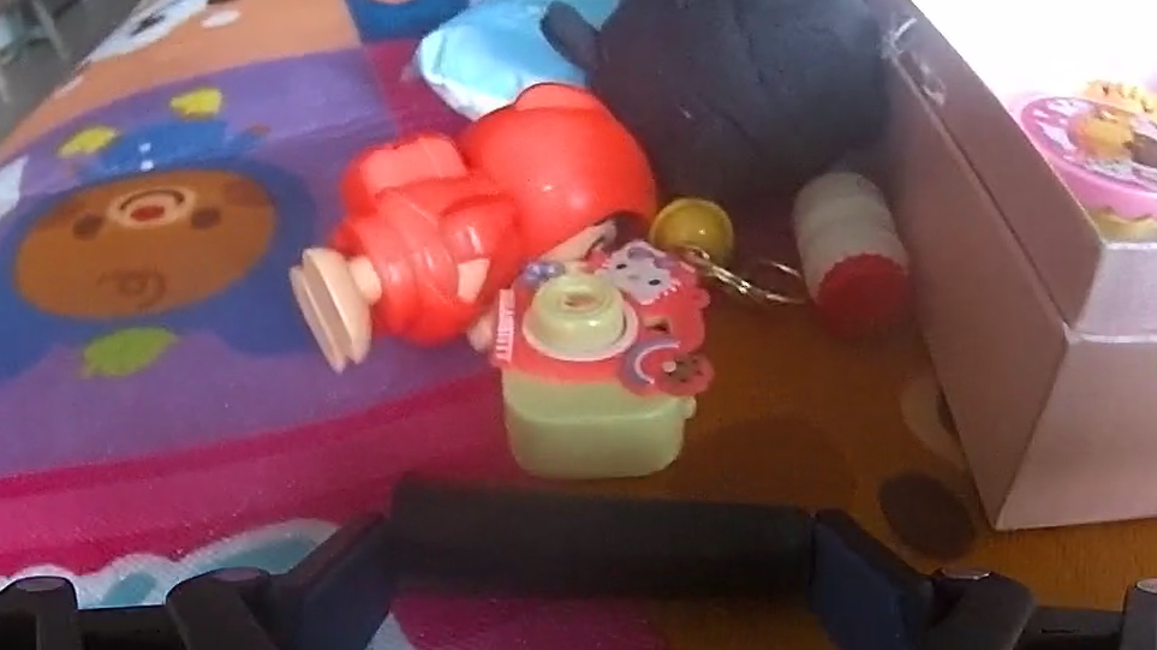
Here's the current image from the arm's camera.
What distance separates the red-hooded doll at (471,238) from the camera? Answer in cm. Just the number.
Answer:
19.0
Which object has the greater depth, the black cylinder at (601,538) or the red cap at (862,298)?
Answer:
red cap
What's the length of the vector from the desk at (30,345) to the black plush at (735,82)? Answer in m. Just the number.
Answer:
0.197
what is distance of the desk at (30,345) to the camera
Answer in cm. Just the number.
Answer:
20.7
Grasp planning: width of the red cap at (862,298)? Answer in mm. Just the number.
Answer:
22
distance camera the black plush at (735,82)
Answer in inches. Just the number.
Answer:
8.5
